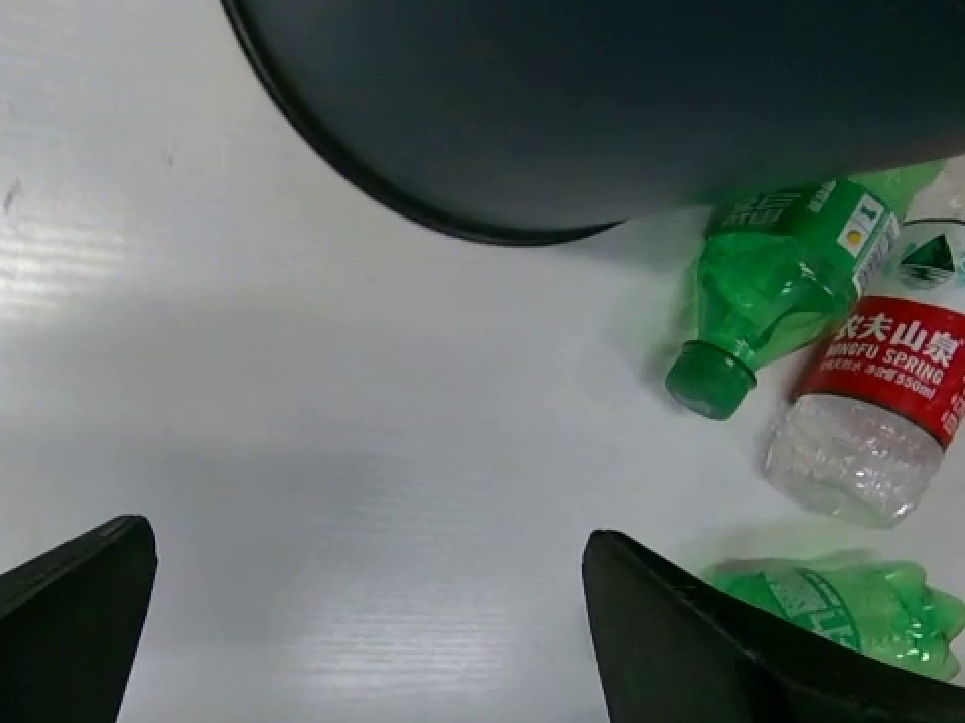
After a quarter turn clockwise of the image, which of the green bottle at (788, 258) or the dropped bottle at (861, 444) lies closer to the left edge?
The dropped bottle.
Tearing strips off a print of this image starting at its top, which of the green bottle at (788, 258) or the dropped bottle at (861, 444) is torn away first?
The green bottle.
